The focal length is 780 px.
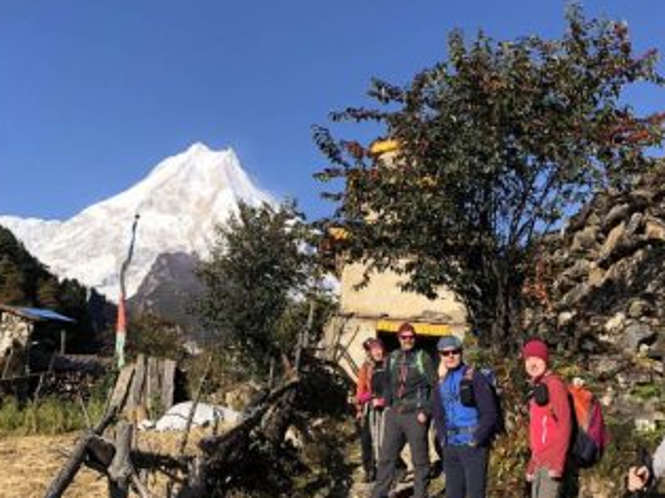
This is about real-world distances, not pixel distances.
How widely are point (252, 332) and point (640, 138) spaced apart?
18.3 metres

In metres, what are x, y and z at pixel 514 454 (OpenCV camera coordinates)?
(1.97, 2.23, 8.80)

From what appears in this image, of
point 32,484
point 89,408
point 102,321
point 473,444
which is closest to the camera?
point 473,444

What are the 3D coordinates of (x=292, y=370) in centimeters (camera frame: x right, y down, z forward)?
(-74, 219, 1436)

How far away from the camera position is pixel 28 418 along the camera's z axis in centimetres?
1956

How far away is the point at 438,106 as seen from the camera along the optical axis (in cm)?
1050

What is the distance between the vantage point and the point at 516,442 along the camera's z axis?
8.90 m

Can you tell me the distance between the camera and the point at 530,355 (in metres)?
6.25

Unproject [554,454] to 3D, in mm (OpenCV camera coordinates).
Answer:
(1662, 1536, 6071)

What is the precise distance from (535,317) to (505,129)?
3.36 m

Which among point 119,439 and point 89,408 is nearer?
point 119,439

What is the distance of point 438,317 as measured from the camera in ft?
65.6

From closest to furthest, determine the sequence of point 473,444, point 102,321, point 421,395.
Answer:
point 473,444, point 421,395, point 102,321

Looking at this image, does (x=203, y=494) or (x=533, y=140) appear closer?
(x=203, y=494)

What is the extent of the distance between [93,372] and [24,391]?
2868 millimetres

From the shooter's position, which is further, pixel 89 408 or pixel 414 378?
pixel 89 408

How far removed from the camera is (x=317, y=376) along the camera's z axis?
17.2 m

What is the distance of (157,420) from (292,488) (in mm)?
9514

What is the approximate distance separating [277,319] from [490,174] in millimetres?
17042

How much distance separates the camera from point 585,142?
10.1 metres

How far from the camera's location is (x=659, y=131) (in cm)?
1018

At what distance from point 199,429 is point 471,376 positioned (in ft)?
36.3

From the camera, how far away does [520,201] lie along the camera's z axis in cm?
1058
